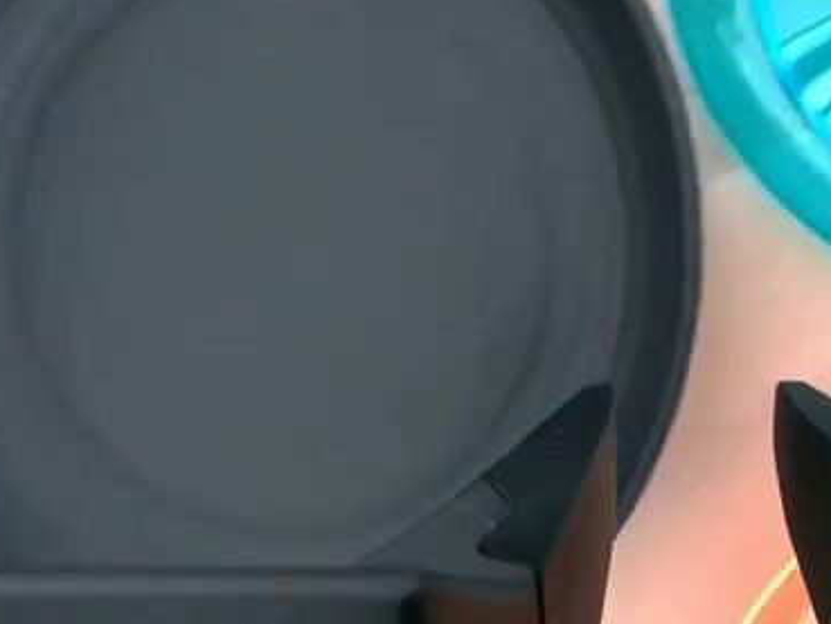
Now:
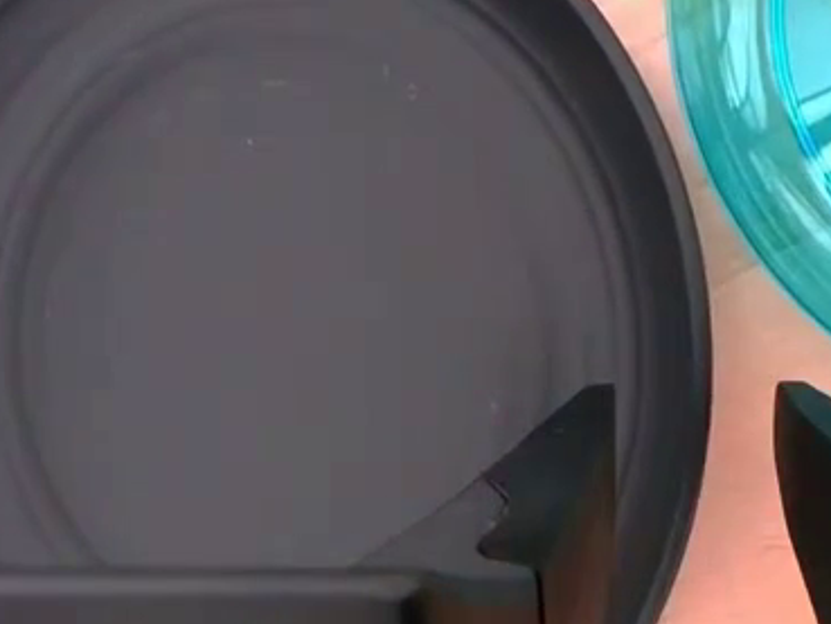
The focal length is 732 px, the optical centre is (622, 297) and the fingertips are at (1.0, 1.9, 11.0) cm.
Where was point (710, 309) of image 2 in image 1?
[700, 209]
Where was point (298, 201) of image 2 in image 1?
[304, 114]
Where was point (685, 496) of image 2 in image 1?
[672, 390]
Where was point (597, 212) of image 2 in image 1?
[595, 119]
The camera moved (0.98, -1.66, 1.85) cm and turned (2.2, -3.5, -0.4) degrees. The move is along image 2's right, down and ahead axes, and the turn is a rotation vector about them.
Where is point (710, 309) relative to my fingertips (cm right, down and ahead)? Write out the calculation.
Same point in image 1: (700, 209)
Lens distortion: small
Without the rotation = (700, 209) rotated by (-2.2, 3.5, 0.4) degrees = (746, 237)
Disparity in y = 237 - 309 = -72 px
Pixels from centre = 237 - 297 = -60 px
Depth = (focal length · move down - pixels from centre · move ahead) / disparity = (732 · (-1.66) - (-60) · 1.85) / (-72) = (-1215.12 - (-111)) / (-72) = -1104.12 / (-72) = 15.3 cm
Right of the camera = (x - centre x) · depth / focal length = (710 - 622) · 15.3 / 732 = 1.8 cm
Down from the camera = (y - centre y) · depth / focal length = (309 - 297) · 15.3 / 732 = 0.3 cm
From the fingertips = (right, down, depth) - fingertips = (1.8, 0.3, 15.3) - (1.0, 1.9, 11.0) = (0.8, -1.6, 4.3) cm
Would closing now pinch that exact spot? no
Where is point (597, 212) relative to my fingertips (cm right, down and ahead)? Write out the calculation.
Same point in image 1: (595, 119)
Lens distortion: small
Without the rotation = (595, 119) rotated by (-2.2, 3.5, 0.4) degrees = (641, 149)
Disparity in y = 149 - 212 = -63 px
Pixels from centre = 149 - 297 = -148 px
Depth = (focal length · move down - pixels from centre · move ahead) / disparity = (732 · (-1.66) - (-148) · 1.85) / (-63) = (-1215.12 - (-273.8)) / (-63) = -941.32 / (-63) = 14.9 cm
Right of the camera = (x - centre x) · depth / focal length = (597 - 622) · 14.9 / 732 = -0.5 cm
Down from the camera = (y - centre y) · depth / focal length = (212 - 297) · 14.9 / 732 = -1.7 cm
From the fingertips = (right, down, depth) - fingertips = (-0.5, -1.7, 14.9) - (1.0, 1.9, 11.0) = (-1.5, -3.6, 3.9) cm
Would closing now pinch that exact spot? no
